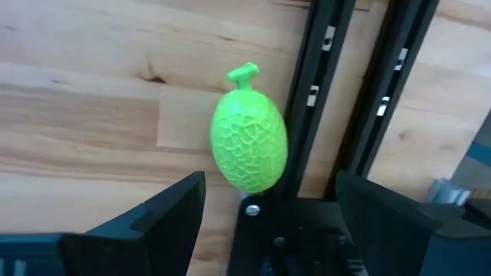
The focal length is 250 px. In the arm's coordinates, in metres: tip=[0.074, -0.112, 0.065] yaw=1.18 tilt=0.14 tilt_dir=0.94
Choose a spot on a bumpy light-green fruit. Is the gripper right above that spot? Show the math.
Bumpy light-green fruit: at (248, 135)
Going straight down, the gripper lands at: (258, 148)
Offset right in the picture ≈ -0.007 m
Offset up in the picture ≈ 0.008 m
Picture right, in the arm's axes = (cos(yaw), sin(yaw)) = (cos(1.18), sin(1.18)) = (0.381, 0.925)
Picture up, in the arm's axes = (-sin(yaw), cos(yaw)) = (-0.925, 0.381)
Move = offset right · picture right + offset up · picture up = -0.007 · (0.381, 0.925) + 0.008 · (-0.925, 0.381) = (-0.010, -0.003) m
New position = tip + move = (0.074, -0.112) + (-0.010, -0.003) = (0.064, -0.115) m
Length of the move = √((-0.010)² + (-0.003)²) = 0.010 m
Lined up (within 0.02 m)? 0.010 < 0.02, so yes
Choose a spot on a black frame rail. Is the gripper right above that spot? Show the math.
Black frame rail: at (410, 14)
Going straight down, the gripper lands at: (258, 148)
Offset right in the picture ≈ 0.101 m
Offset up in the picture ≈ 0.072 m
Picture right, in the arm's axes = (cos(yaw), sin(yaw)) = (cos(1.18), sin(1.18)) = (0.381, 0.925)
Picture up, in the arm's axes = (-sin(yaw), cos(yaw)) = (-0.925, 0.381)
Move = offset right · picture right + offset up · picture up = 0.101 · (0.381, 0.925) + 0.072 · (-0.925, 0.381) = (-0.028, 0.121) m
New position = tip + move = (0.074, -0.112) + (-0.028, 0.121) = (0.046, 0.009) m
Length of the move = √((-0.028)² + 0.121²) = 0.124 m
Lined up (within 0.02 m)? 0.124 ≥ 0.02, so no
